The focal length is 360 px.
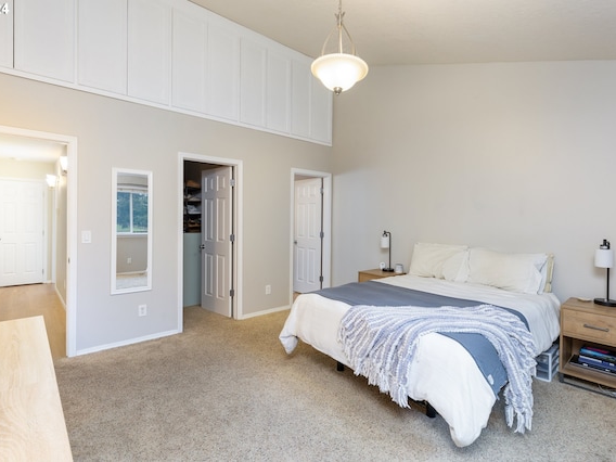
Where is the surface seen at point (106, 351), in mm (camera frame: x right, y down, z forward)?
(-1938, 1164, 3427)

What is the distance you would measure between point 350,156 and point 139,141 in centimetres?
285

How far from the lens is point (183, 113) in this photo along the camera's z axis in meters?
3.94

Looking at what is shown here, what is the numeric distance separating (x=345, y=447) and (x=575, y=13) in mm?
3299

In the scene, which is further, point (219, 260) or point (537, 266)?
point (219, 260)

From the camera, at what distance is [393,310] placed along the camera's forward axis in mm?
2563

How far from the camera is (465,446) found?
6.54ft

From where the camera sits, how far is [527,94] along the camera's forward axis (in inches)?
140

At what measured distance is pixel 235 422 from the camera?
230 cm

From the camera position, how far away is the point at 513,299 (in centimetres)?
296

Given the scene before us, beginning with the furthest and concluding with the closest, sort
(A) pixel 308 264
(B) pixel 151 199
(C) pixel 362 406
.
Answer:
(A) pixel 308 264 > (B) pixel 151 199 > (C) pixel 362 406

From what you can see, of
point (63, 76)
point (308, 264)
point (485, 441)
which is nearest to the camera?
point (485, 441)

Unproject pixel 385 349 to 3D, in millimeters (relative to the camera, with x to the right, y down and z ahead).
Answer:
(489, 749, 2254)

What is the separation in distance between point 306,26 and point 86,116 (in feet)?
8.14

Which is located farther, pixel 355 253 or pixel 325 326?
pixel 355 253

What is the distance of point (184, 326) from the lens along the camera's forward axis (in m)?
4.23

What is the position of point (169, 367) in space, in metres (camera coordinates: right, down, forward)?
(-1.21, 1.19, 3.12)

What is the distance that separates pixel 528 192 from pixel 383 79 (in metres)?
2.35

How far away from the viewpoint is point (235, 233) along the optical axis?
4548 mm

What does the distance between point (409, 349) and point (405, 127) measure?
325 cm

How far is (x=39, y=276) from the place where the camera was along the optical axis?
6.83m

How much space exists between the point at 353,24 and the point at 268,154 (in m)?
1.87

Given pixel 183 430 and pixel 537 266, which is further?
pixel 537 266
